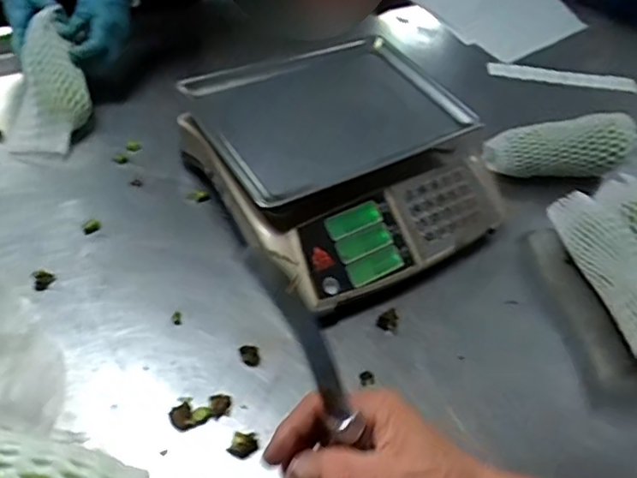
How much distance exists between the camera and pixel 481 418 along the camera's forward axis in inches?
24.31

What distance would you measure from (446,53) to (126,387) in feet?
2.67

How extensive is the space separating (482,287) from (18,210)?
0.59 metres

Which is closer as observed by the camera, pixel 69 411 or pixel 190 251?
pixel 69 411

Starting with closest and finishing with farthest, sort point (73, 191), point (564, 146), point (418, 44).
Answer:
point (73, 191), point (564, 146), point (418, 44)

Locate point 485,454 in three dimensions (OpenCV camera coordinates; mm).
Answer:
(175, 225, 596)

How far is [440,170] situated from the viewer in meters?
0.74

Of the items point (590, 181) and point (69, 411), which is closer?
point (69, 411)

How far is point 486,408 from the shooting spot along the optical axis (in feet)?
2.06

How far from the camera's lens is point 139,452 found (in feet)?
1.77

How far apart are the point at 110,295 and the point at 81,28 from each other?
0.39 metres

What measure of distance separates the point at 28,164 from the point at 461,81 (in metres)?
0.78

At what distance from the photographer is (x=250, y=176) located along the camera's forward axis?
62.8 cm

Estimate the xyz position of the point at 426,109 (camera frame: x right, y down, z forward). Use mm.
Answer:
(146, -175, 769)

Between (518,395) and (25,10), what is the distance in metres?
0.81

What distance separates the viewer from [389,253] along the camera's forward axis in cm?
68.9

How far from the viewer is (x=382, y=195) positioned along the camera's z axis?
0.70m

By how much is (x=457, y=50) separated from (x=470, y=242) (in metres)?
0.45

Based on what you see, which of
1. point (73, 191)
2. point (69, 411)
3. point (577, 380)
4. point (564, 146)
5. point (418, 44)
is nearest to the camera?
point (69, 411)

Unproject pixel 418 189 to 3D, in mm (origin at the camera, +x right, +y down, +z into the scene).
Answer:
(126, -62, 723)

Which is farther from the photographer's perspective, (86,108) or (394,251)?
(86,108)

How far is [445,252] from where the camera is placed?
72.4 cm

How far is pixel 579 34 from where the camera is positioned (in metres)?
1.15
